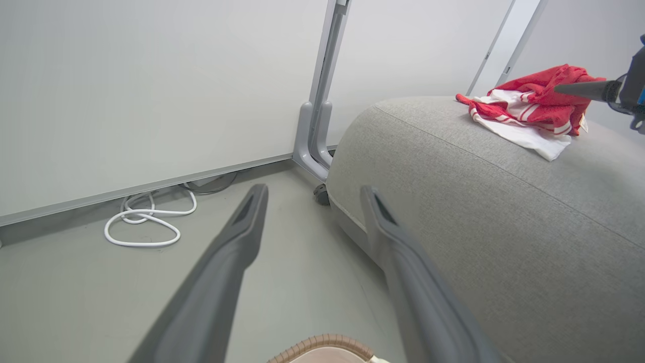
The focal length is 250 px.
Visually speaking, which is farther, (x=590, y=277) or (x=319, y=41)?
(x=319, y=41)

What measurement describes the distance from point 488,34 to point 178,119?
1.415 metres

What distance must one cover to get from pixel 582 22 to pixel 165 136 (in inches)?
63.87

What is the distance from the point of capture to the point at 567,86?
0.320 meters

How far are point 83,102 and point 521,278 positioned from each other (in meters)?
0.681

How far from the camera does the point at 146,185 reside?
522 mm

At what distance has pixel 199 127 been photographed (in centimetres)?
53.4

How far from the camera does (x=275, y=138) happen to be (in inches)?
27.37

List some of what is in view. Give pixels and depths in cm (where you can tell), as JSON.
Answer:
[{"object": "grey partition post", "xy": [317, 126], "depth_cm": 76.9}, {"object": "looped white cable", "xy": [146, 221]}]

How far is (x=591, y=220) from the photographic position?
10.08 inches

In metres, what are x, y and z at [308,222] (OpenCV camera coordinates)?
(-0.036, 0.129, 0.642)

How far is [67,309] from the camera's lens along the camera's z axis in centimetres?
36.4

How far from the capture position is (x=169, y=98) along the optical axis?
0.463 meters

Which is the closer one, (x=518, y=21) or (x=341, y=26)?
(x=341, y=26)

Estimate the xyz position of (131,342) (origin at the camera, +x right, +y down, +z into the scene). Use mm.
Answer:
(-286, 255, 351)

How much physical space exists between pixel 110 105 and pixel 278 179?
17.65 inches

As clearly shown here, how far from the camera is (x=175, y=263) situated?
0.472m

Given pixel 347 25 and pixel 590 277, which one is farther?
pixel 347 25
